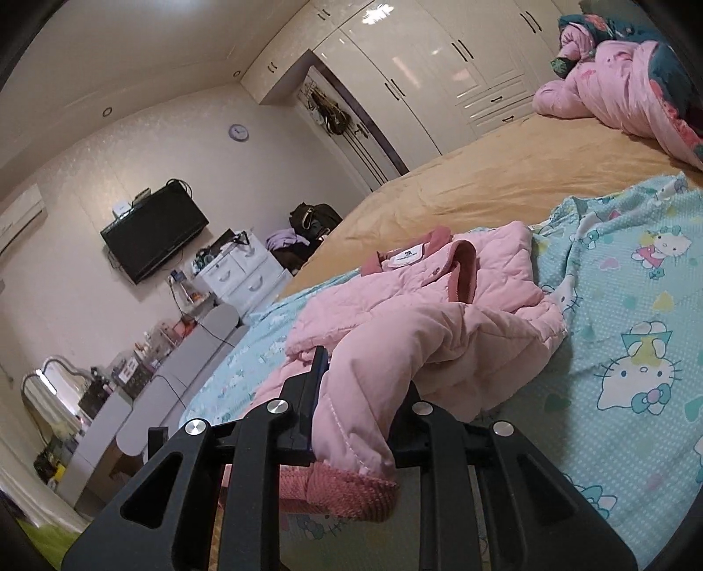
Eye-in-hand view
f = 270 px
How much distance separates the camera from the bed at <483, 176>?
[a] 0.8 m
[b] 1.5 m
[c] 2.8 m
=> a
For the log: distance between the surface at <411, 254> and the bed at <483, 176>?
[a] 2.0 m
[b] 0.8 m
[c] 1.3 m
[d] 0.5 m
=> d
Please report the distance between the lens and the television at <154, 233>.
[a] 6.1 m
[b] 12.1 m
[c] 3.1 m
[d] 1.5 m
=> d
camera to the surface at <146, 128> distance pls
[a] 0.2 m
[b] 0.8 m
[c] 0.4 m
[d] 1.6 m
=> d
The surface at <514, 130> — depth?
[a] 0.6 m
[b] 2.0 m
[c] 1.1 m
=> c
